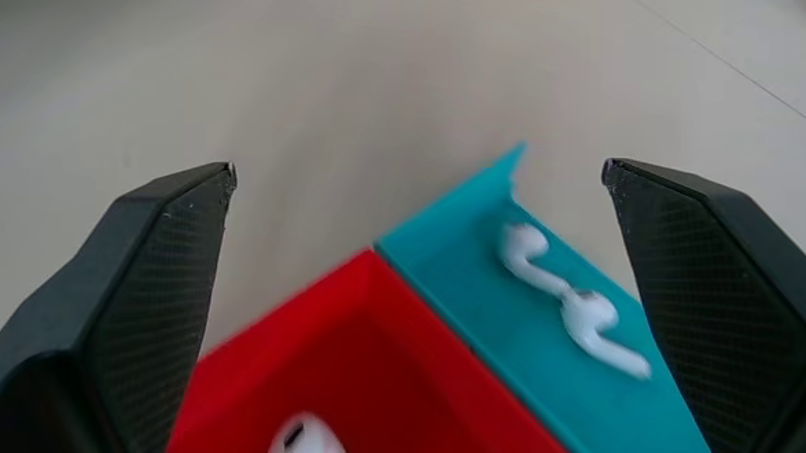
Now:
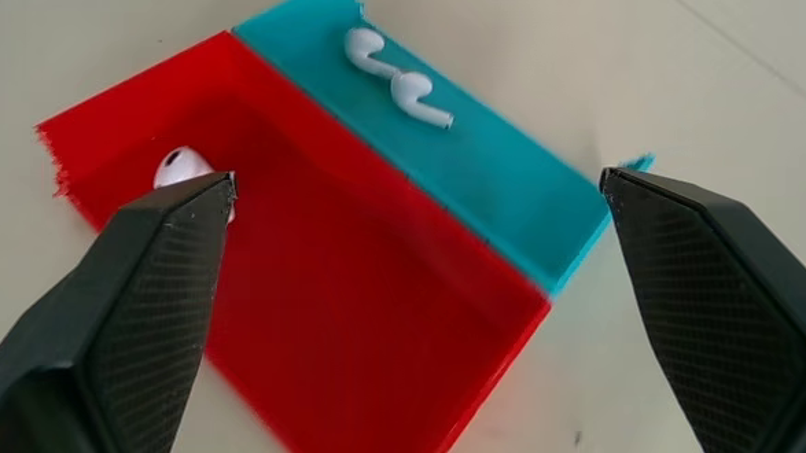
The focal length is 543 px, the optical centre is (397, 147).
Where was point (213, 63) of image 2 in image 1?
[349, 286]
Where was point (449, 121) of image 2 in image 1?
[645, 370]
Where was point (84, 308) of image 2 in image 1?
on the gripper
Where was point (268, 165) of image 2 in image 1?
[411, 429]
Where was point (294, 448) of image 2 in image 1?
out of view
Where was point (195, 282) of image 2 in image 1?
on the gripper
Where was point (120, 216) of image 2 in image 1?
on the gripper
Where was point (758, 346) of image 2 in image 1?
on the gripper
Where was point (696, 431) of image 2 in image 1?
on the gripper
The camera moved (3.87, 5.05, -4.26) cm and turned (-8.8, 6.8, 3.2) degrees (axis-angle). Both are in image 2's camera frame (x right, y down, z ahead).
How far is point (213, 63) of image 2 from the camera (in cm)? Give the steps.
In image 1: (349, 286)
Lens distortion: small
Without the rotation = (349, 286) rotated by (8.8, -6.8, -3.2) degrees = (291, 206)
Parallax in y = 206 - 63 = 143 px
Pixels from centre = 206 - 147 = 59 px
Depth = (focal length * move down - pixels from centre * move ahead) / parallax = (543 * 5.05 - 59 * (-4.26)) / 143 = (2742.15 - (-251.34)) / 143 = 2993.49 / 143 = 20.9 cm
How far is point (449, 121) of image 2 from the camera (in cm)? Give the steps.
In image 1: (645, 370)
Lens distortion: small
Without the rotation = (645, 370) rotated by (8.8, -6.8, -3.2) degrees = (570, 259)
Parallax in y = 259 - 121 = 138 px
Pixels from centre = 259 - 147 = 112 px
Depth = (focal length * move down - pixels from centre * move ahead) / parallax = (543 * 5.05 - 112 * (-4.26)) / 138 = (2742.15 - (-477.12)) / 138 = 3219.27 / 138 = 23.3 cm
